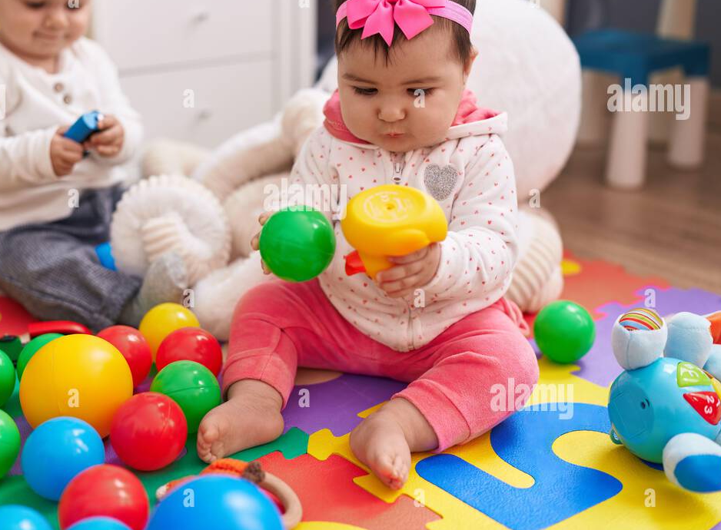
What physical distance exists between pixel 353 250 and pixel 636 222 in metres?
0.99

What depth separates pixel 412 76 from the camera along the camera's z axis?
1.02 meters

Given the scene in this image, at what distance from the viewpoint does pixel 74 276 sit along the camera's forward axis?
4.49 ft

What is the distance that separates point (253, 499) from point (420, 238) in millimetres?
305

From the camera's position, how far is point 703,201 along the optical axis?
6.78 ft

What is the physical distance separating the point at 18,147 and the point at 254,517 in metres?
0.85

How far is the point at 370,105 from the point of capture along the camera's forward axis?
3.45 feet

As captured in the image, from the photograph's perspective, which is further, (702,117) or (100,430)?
(702,117)

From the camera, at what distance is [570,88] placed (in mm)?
1554

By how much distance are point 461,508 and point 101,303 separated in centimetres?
66

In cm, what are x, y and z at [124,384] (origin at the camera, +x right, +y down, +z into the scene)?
(-27, 14, 105)

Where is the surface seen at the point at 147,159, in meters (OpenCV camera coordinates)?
(-0.40, -0.20, 1.71)

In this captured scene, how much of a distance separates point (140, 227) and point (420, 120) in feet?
1.80

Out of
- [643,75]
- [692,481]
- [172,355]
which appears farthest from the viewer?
[643,75]

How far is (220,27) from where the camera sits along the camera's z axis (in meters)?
1.97

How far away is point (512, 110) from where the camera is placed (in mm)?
1482

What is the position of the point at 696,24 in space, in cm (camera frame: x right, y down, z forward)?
(98, -70, 272)

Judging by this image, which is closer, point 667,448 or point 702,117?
point 667,448

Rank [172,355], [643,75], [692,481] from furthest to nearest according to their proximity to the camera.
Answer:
[643,75]
[172,355]
[692,481]

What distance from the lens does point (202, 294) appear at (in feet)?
4.40

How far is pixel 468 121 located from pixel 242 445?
473mm

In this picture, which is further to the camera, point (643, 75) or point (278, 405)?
point (643, 75)

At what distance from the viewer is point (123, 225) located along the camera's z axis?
1.40 m
